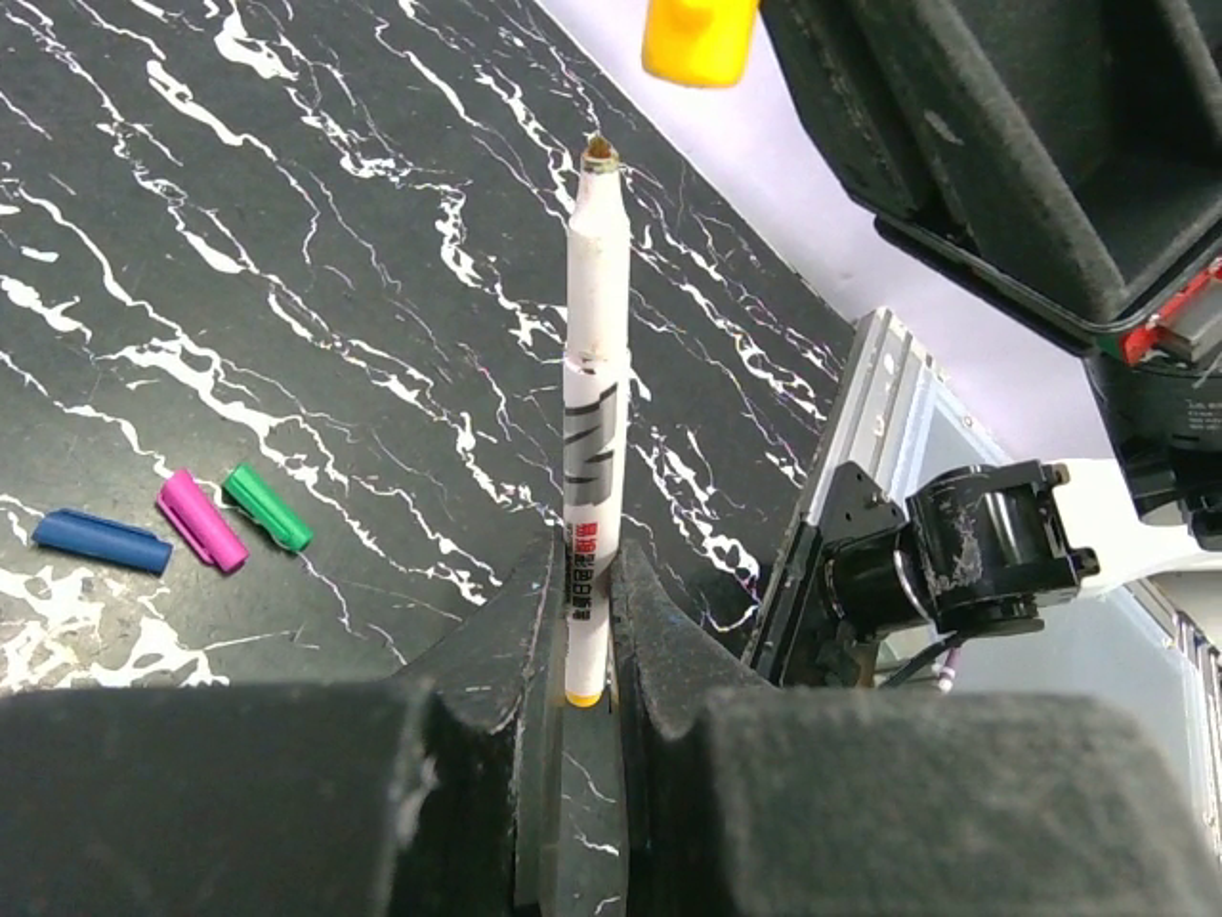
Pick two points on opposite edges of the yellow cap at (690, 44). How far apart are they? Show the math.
Actual size ≈ 1.1 cm
Edges: (642, 44), (751, 44)
Size in the image = 751 - 642 = 109 px
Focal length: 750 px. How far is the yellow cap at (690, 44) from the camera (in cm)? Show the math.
Distance from the camera = focal length * actual size / size in the image = 750 * 1.1 / 109 = 7.6 cm
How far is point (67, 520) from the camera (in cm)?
25.7
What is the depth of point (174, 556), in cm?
28.1
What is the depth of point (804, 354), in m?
0.574
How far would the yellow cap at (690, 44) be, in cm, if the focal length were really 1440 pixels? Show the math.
Distance from the camera = focal length * actual size / size in the image = 1440 * 1.1 / 109 = 14.5 cm
